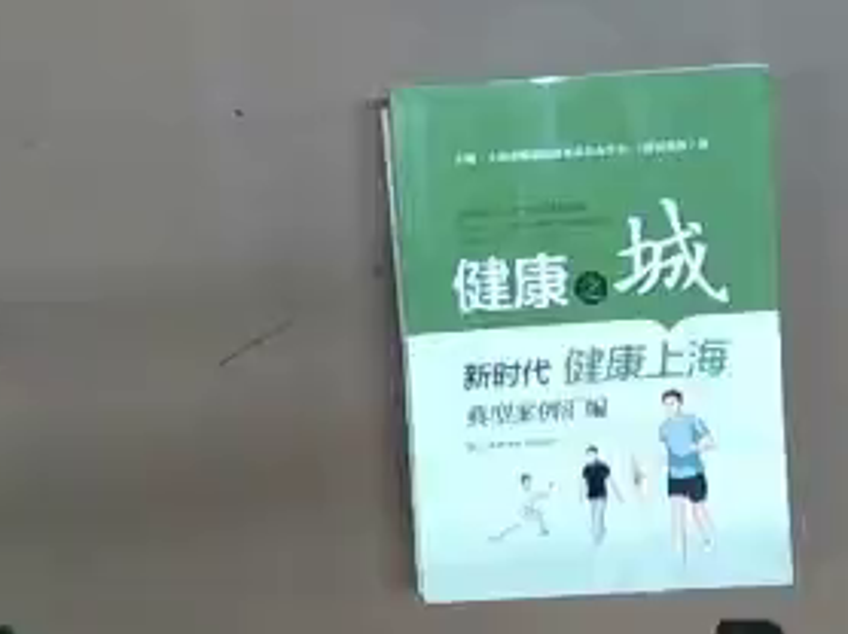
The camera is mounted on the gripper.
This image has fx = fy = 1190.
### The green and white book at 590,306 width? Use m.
0.172

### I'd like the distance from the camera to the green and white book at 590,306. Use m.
0.542

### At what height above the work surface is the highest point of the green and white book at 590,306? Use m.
0.043

